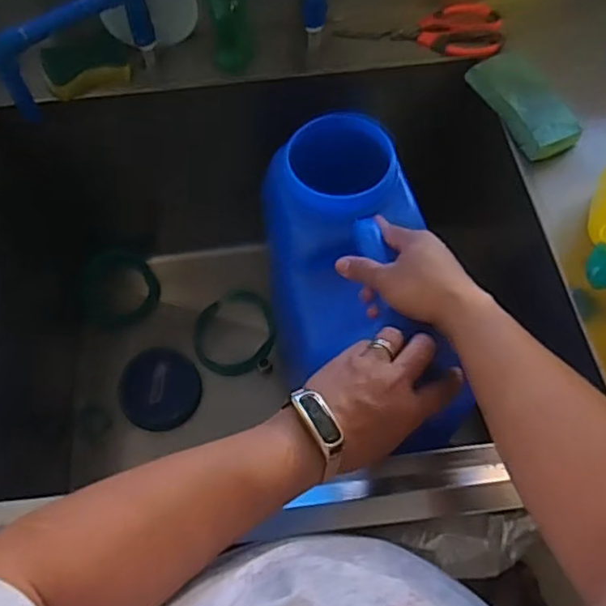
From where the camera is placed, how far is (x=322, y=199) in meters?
0.603

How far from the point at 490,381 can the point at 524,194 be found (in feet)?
1.026

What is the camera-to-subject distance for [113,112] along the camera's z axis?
33.03 inches

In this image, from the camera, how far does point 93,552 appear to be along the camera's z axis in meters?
0.326

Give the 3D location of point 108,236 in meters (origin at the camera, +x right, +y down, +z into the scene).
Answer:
(-0.313, -0.107, 0.959)

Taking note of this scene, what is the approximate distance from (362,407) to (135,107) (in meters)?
0.620

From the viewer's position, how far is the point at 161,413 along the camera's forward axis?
0.913 metres

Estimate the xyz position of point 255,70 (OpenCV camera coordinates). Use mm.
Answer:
(-66, -318, 813)

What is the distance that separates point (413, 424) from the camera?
1.559 ft

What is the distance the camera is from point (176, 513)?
36.4cm

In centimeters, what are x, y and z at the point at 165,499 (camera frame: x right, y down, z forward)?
(-8.2, 11.4, 36.5)

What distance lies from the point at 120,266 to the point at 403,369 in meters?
0.666

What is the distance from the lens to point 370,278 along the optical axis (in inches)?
21.27

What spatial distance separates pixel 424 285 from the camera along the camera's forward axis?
49.4cm

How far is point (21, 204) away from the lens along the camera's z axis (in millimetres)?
751
